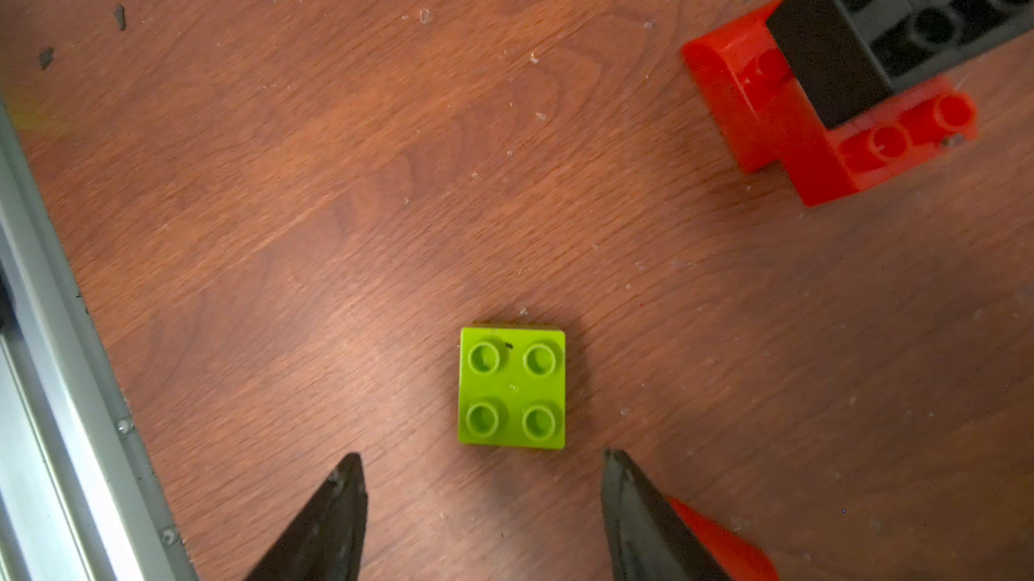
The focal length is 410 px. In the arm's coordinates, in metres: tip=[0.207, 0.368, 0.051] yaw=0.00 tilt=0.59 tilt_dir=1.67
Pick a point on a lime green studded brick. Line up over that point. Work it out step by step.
Lime green studded brick: at (513, 388)
Spot straight below the gripper: (495, 443)
Gap right in the image ≈ 0.006 m
Gap up in the image ≈ 0.015 m
Image right, in the arm's axes = (cos(yaw), sin(yaw)) = (cos(0.00), sin(0.00)) = (1.000, 0.000)
Image up, in the arm's axes = (-sin(yaw), cos(yaw)) = (0.000, 1.000)
Move = gap right · image right + gap up · image up = 0.006 · (1.000, 0.000) + 0.015 · (0.000, 1.000) = (0.006, 0.015) m
Goal = tip + move = (0.207, 0.368) + (0.006, 0.015) = (0.213, 0.383) m
Distance to move = √(0.006² + 0.015²) = 0.016 m
Lined up already (within 0.02 m)? 0.016 < 0.02, so yes
